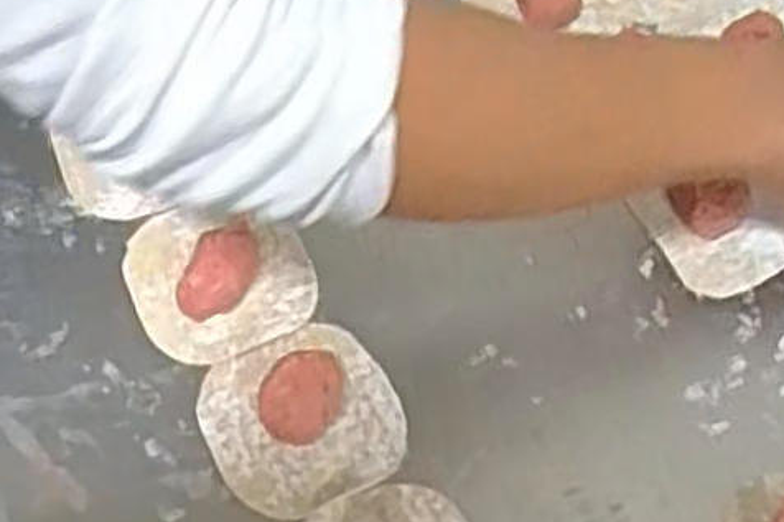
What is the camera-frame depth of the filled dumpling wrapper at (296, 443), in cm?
48.4
